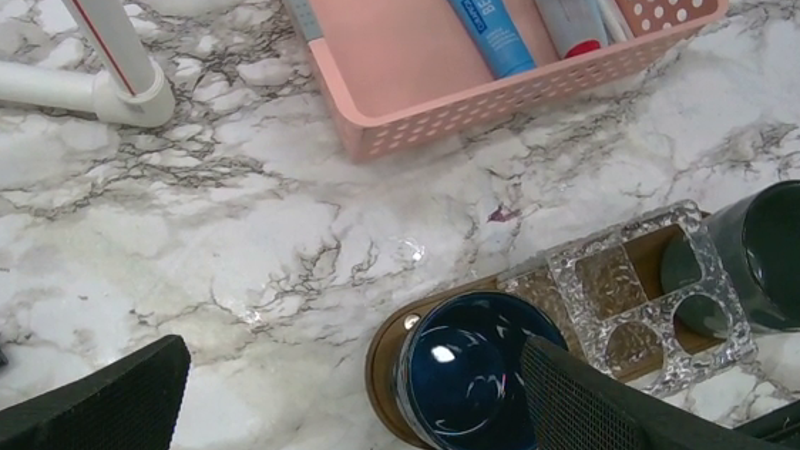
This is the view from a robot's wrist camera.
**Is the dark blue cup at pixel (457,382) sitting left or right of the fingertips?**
Right

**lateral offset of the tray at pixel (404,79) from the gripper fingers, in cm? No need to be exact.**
Right by 3 cm

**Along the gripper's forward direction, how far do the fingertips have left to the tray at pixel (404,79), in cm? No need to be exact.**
31 cm

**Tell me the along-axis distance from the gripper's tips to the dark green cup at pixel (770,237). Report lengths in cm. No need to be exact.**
19 cm

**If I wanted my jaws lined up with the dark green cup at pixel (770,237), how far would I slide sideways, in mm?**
Right by 278 mm

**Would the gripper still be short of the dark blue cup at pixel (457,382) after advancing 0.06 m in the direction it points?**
Yes

